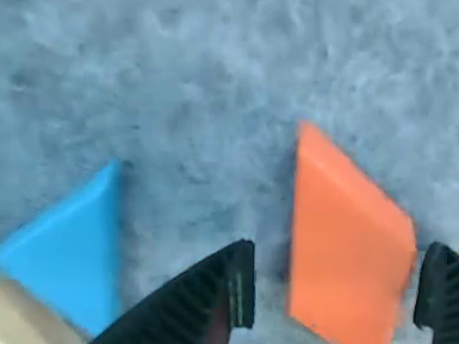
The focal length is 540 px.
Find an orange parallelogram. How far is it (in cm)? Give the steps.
Location: (352, 251)
Endpoints: (292, 244), (415, 251)
Span in pixels = sqrt((415 - 292)**2 + (251 - 244)**2) = 123 px
True span ~ 2.6 cm
Distance = focal length * true span / span in pixels = 540 * 2.6 / 123 = 11.4 cm
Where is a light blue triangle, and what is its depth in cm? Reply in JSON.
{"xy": [61, 256], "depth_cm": 11.4}
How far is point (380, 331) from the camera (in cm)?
12.5
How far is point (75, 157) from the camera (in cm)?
11.1
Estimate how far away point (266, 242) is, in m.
0.12
